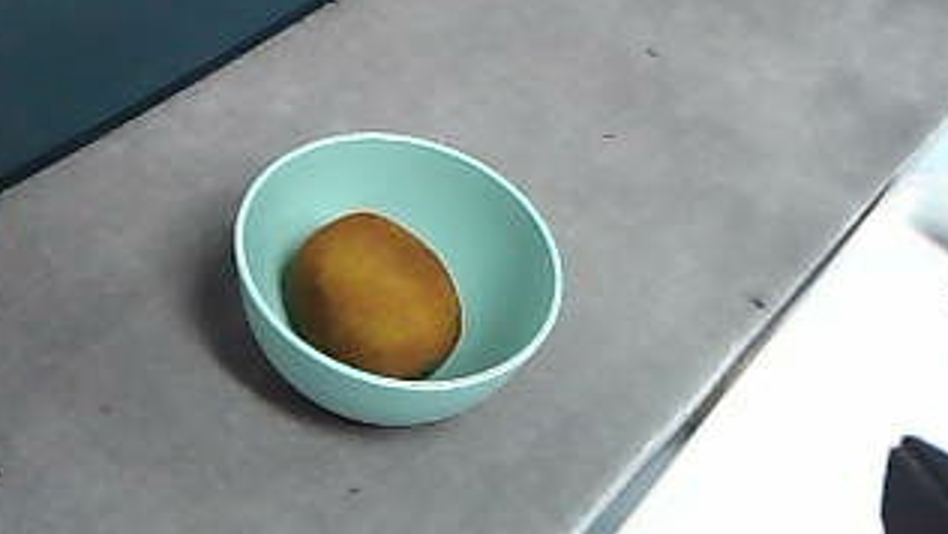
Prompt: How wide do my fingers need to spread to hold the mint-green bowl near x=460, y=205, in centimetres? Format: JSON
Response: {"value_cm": 11.9}

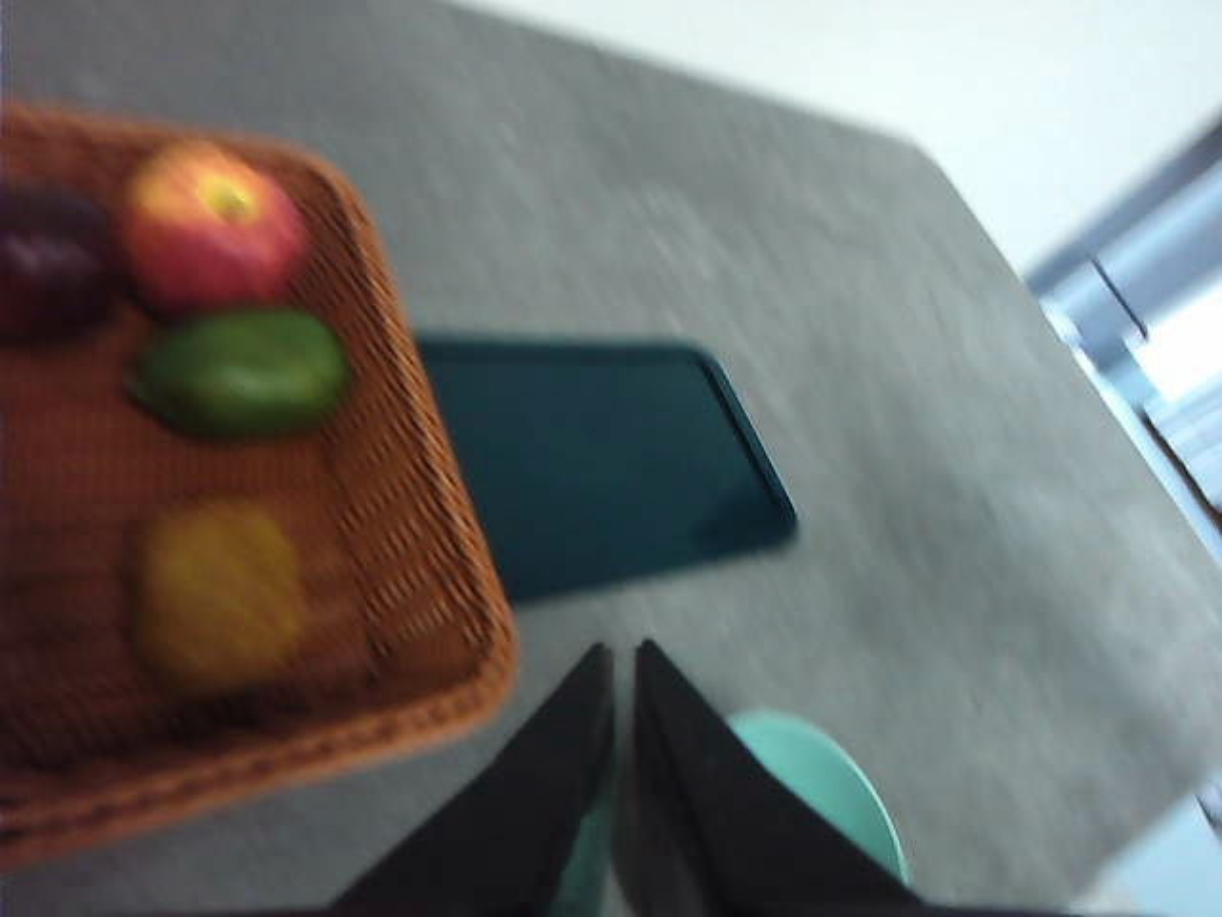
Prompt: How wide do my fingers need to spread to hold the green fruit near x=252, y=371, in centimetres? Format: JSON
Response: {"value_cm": 5.0}

